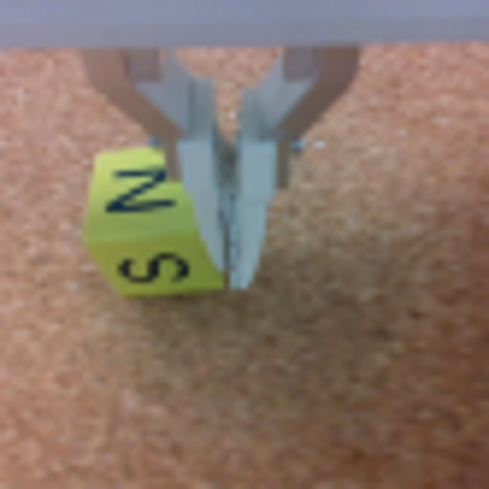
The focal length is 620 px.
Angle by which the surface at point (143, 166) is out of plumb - 85°
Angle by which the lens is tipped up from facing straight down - 35°
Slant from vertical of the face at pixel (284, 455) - 90°
